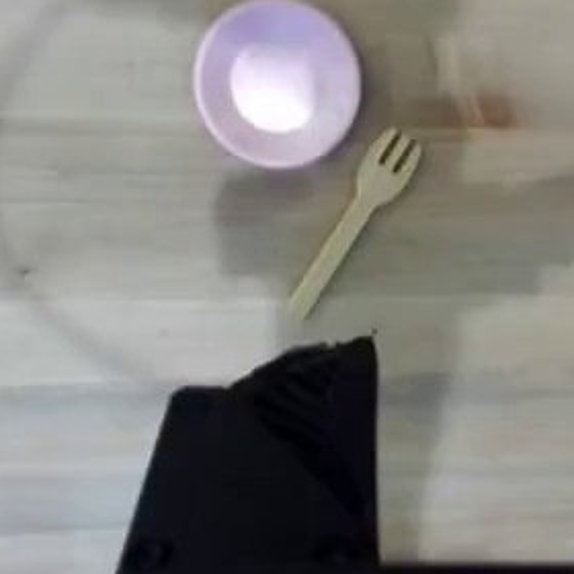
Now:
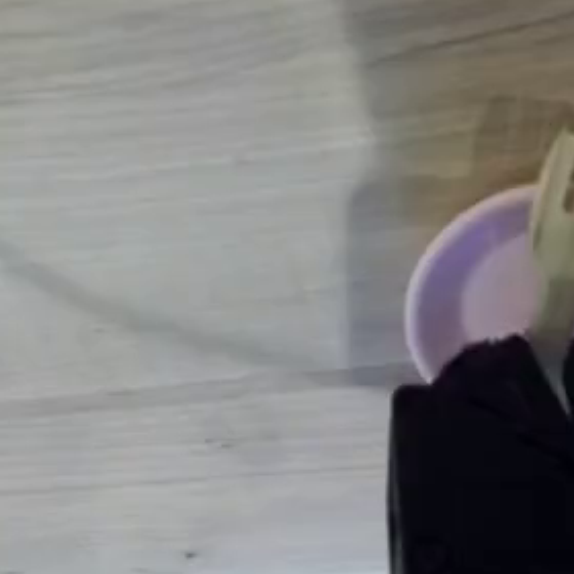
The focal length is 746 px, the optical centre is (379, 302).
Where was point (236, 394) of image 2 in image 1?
[79, 132]
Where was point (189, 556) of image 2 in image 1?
[25, 272]
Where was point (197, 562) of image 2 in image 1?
[31, 279]
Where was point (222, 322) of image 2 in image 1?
[77, 75]
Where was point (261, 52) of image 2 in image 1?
out of view
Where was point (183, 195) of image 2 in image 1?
out of view
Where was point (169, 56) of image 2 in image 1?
out of view
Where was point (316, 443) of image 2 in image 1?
[129, 180]
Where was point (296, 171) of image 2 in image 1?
out of view
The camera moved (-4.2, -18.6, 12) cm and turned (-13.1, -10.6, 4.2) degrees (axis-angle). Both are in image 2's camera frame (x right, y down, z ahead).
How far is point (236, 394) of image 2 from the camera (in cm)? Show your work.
In image 1: (79, 132)
Lens distortion: small
Corrected for the turn = (79, 132) rotated by (13.1, 10.6, -4.2) degrees = (196, -26)
Shift in y = -26 − 394 = -420 px
Pixels from centre = -26 − 302 = -328 px
Depth = (focal length × move down − pixels from centre × move ahead) ÷ shift = (746 × (-18.6) − (-328) × 12) ÷ (-420) = (-13875.6 − (-3936)) ÷ (-420) = -9939.6 ÷ (-420) = 23.7 cm
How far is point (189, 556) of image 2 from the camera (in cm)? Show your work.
In image 1: (25, 272)
Lens distortion: small
Corrected for the turn = (25, 272) rotated by (13.1, 10.6, -4.2) degrees = (167, 125)
Shift in y = 125 − 556 = -431 px
Pixels from centre = 125 − 302 = -177 px
Depth = (focal length × move down − pixels from centre × move ahead) ÷ shift = (746 × (-18.6) − (-177) × 12) ÷ (-431) = (-13875.6 − (-2124)) ÷ (-431) = -11751.6 ÷ (-431) = 27.3 cm
